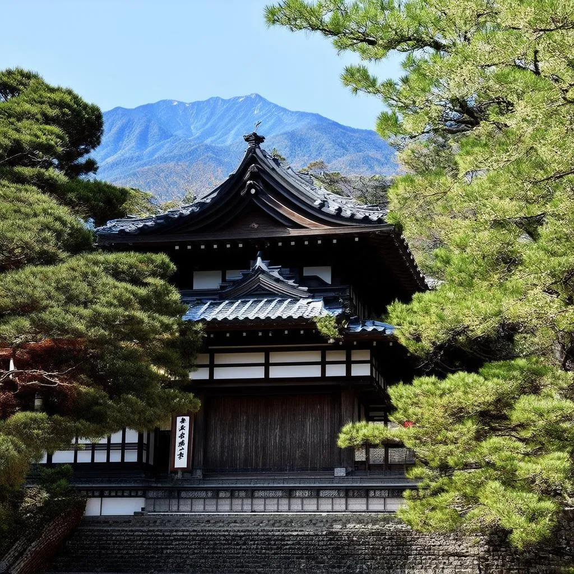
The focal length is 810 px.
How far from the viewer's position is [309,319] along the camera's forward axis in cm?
1722

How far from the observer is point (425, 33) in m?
12.9

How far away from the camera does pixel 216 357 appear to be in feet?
61.5

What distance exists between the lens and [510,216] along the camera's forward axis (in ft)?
38.2

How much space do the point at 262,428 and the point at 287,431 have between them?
607 millimetres

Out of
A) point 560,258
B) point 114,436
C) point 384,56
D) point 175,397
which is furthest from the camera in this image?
point 114,436

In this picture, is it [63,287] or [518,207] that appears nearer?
[518,207]

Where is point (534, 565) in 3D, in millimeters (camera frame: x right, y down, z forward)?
(4251, 4780, 13836)

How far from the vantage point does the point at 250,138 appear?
69.5 feet

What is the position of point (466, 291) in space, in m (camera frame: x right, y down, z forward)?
(2.75, 0.06, 12.39)

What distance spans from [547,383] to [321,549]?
546 centimetres

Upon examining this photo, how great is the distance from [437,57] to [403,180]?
202 centimetres

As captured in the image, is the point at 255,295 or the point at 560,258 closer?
the point at 560,258

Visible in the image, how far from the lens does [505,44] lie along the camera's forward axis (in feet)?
35.7

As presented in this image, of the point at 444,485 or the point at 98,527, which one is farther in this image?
the point at 98,527

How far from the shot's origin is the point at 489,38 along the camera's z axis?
11.1 metres

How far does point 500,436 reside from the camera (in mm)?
12109

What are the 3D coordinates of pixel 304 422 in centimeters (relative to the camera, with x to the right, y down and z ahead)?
(40, 315, 1867)

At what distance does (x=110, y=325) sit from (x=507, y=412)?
23.2ft

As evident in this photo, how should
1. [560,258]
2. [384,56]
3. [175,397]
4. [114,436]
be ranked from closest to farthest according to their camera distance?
[560,258]
[384,56]
[175,397]
[114,436]

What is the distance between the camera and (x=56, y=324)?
45.5 feet

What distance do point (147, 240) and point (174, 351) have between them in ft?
17.4

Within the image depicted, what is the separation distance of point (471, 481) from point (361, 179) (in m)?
46.0
